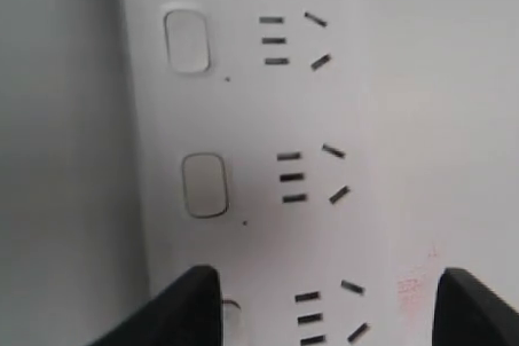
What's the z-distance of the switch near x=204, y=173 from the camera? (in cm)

I'd estimate 15.3 centimeters.

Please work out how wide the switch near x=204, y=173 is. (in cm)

Around 1.1 centimeters across.

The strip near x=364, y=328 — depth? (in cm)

The depth is 16.7 centimeters.

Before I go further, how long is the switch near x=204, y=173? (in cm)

1.7 centimeters, roughly.

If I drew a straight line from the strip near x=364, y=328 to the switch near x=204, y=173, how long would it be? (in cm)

Approximately 6.5 centimeters.

